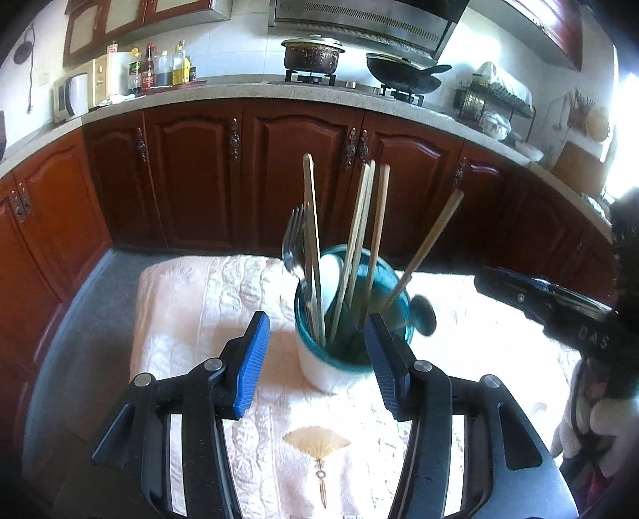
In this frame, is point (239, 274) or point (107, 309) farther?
point (107, 309)

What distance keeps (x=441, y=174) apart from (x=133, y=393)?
1.010 metres

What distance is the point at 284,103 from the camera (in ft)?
2.184

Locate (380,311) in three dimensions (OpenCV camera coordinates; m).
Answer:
(0.069, 0.053, 0.255)

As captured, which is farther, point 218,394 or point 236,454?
point 236,454

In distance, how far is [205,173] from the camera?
817 millimetres

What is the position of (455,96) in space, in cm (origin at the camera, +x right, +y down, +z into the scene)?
(80.4, -95.3, 101.9)

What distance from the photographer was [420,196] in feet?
2.912

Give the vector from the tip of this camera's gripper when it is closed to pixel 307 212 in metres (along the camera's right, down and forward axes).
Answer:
(-0.006, -0.072, 0.051)

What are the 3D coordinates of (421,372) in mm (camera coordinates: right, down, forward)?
(37, 39, 74)

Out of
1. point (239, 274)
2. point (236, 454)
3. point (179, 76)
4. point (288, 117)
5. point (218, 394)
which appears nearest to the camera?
point (218, 394)

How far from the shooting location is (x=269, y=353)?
0.959ft

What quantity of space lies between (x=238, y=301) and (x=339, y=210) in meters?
0.706

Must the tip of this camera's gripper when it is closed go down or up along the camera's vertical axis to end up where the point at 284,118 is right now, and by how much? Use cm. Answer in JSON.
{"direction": "up", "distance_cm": 49.9}

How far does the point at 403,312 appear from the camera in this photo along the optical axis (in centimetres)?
23.8

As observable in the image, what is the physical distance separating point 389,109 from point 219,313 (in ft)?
2.486

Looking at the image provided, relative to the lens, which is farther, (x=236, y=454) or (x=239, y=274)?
(x=239, y=274)

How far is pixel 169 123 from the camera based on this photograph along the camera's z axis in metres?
0.667

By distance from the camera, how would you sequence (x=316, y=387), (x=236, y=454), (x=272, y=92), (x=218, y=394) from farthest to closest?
(x=272, y=92)
(x=316, y=387)
(x=236, y=454)
(x=218, y=394)

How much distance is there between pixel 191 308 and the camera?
29.1 centimetres

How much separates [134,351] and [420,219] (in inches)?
40.64

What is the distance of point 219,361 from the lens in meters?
0.080

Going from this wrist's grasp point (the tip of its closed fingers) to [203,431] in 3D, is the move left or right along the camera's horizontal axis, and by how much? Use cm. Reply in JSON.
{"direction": "left", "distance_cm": 3.0}

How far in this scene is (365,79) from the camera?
1017mm

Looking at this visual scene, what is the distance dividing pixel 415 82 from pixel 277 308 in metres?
0.960

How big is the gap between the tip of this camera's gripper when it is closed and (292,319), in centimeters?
20.0

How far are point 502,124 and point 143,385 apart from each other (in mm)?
1507
